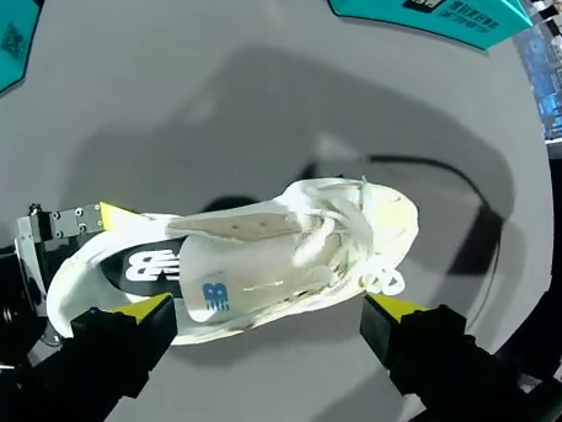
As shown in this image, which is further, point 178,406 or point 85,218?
point 178,406

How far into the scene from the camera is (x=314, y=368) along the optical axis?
0.816 feet

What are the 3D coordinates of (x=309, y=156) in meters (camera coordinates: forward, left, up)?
(0.245, -0.027, 0.052)

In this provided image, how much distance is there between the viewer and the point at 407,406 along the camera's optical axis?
0.936 feet

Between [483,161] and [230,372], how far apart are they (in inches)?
17.47

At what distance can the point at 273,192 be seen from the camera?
0.237m

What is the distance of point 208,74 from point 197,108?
38 mm

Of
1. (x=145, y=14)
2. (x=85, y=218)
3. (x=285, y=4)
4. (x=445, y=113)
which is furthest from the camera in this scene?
(x=445, y=113)

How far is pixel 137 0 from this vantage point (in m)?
0.198

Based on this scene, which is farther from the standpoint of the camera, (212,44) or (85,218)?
(212,44)

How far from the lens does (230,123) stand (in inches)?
8.98

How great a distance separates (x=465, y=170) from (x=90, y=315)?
40.7cm

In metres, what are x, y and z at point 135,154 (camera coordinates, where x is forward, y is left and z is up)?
(0.209, 0.133, 0.052)

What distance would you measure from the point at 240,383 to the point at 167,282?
0.482 ft

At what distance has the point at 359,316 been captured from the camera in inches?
10.22

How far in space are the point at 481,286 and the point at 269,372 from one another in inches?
13.42

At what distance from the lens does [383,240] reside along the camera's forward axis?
0.199 meters

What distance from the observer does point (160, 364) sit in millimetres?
213

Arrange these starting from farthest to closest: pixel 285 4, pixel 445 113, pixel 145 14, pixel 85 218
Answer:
pixel 445 113, pixel 285 4, pixel 145 14, pixel 85 218

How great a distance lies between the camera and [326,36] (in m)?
0.248

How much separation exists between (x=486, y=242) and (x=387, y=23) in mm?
352

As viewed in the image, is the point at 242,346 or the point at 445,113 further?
the point at 445,113

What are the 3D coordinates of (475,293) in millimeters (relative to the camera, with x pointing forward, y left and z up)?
(308, -303, -129)
